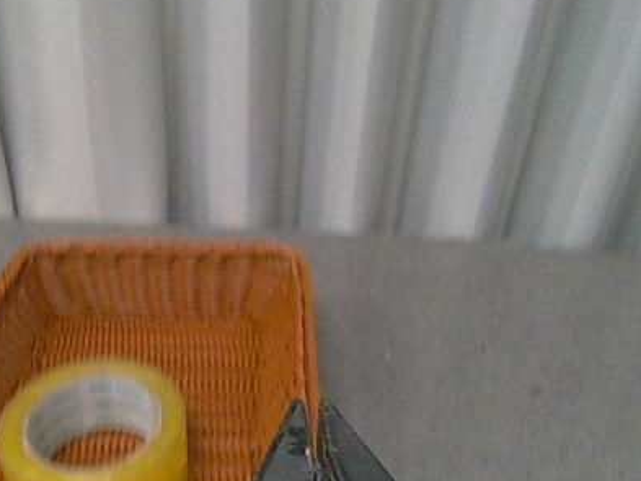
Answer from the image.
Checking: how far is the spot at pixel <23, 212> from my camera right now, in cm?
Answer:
About 70.5 centimetres.
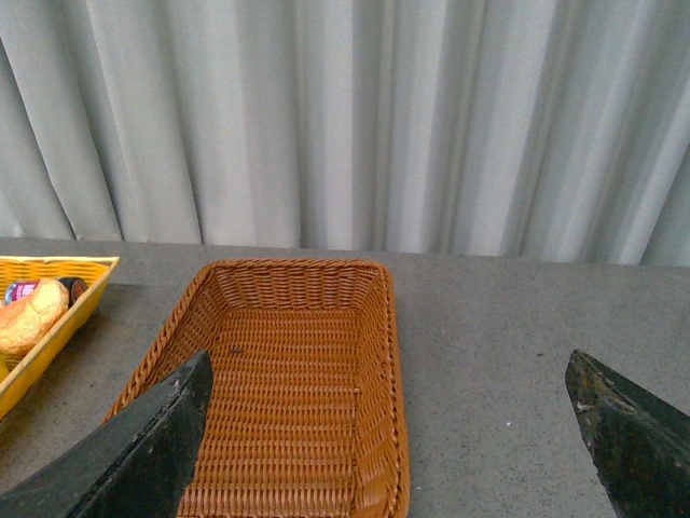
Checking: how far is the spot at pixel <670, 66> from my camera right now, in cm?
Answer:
About 57.1 centimetres.
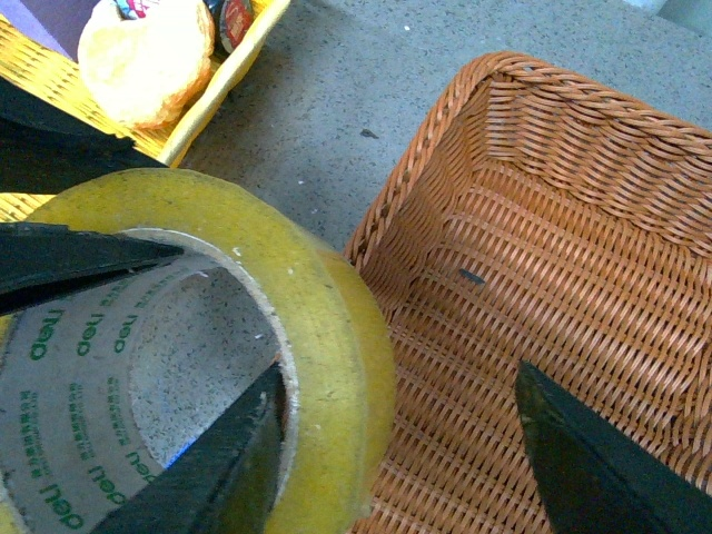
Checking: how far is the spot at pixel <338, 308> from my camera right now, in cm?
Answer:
About 9.2 centimetres.
